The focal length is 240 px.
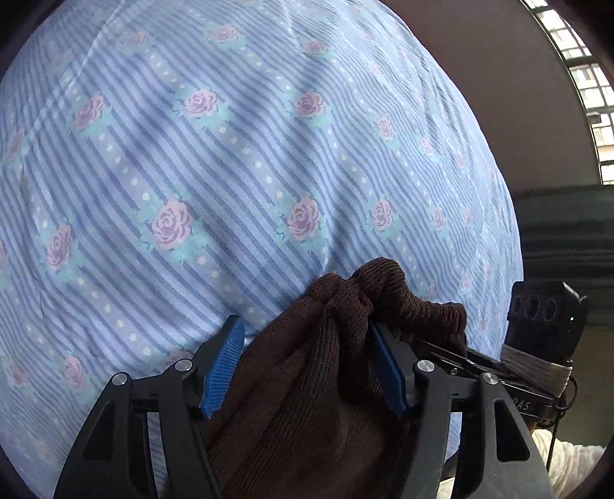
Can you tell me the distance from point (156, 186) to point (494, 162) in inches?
18.93

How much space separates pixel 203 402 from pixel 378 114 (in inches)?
8.54

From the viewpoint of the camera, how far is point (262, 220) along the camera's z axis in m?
0.123

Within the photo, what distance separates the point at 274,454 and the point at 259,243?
0.109 m

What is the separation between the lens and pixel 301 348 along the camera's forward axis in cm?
11.7

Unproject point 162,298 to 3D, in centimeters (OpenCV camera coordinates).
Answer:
(-7.0, 1.9, 10.1)

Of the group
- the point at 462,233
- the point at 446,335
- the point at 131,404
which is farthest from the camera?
the point at 462,233

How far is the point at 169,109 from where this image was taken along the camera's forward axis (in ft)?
0.320

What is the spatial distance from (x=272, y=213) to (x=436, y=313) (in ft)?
0.370

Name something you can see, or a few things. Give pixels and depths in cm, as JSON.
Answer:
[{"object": "bed", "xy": [230, 161], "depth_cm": 11.5}, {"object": "brown pants", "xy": [307, 391], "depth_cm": 10.0}]

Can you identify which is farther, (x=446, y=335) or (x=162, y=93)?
(x=446, y=335)

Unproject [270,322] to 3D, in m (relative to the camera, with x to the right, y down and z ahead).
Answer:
(-0.018, 0.034, 0.125)

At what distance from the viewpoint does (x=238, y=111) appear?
0.115 m

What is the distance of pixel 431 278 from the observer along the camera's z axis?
0.615ft

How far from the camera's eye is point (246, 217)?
0.392 feet

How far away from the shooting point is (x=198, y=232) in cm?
10.9

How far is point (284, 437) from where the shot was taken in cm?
8.9

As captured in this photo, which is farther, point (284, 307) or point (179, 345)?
point (284, 307)
